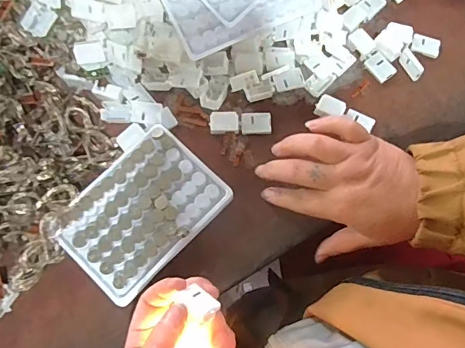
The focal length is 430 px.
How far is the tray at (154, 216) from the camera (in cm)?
37.1
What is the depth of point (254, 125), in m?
0.39
